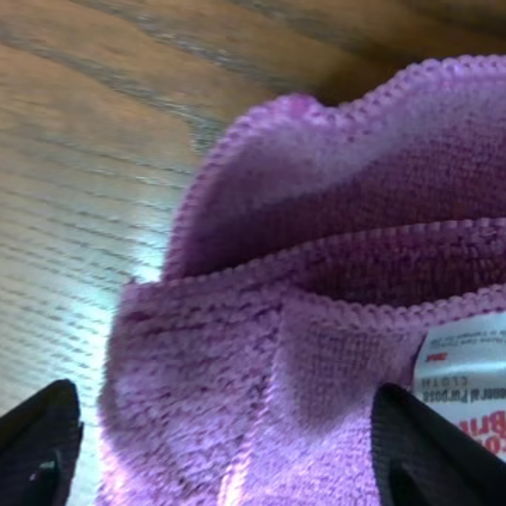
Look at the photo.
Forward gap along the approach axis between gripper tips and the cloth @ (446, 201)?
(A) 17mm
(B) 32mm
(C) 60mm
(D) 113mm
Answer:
A
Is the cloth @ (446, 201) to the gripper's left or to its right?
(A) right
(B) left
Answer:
A
